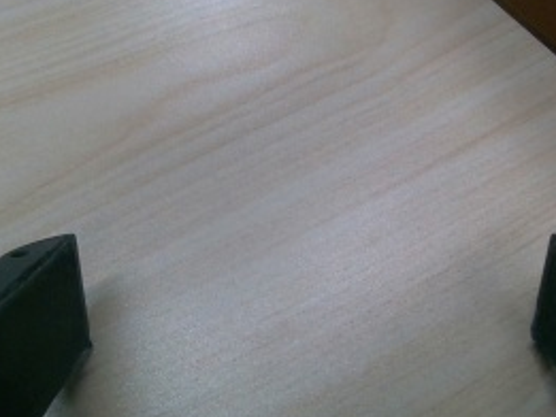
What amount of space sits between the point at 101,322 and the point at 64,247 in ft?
0.087

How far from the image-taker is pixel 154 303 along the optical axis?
9.8cm

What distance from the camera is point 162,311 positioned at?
9.7 cm

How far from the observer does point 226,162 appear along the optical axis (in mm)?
115

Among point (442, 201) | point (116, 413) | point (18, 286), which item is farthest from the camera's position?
point (442, 201)

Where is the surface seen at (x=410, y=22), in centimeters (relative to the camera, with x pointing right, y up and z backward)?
(4.0, 5.6, -14.1)

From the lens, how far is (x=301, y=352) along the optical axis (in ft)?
0.307

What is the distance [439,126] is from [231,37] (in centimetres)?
6.4

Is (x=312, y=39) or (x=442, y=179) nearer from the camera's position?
(x=442, y=179)

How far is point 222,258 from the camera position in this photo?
10.3 cm

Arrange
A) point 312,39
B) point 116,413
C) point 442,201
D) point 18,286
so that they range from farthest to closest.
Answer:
point 312,39 → point 442,201 → point 116,413 → point 18,286

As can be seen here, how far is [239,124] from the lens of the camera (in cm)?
12.1

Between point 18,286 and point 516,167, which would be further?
point 516,167

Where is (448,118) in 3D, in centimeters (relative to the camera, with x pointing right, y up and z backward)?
(4.5, 2.4, -12.5)

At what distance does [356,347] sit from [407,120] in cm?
6.2

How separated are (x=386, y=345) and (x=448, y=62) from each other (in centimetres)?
8.4

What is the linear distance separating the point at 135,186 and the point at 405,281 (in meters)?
0.067

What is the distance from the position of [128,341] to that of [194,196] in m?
0.036

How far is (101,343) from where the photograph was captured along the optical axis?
3.67 inches

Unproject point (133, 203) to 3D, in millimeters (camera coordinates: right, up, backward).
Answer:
(-34, 1, -109)

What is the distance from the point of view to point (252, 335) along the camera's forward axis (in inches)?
3.73

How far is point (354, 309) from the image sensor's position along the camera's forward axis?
0.323ft

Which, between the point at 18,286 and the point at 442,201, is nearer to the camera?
the point at 18,286
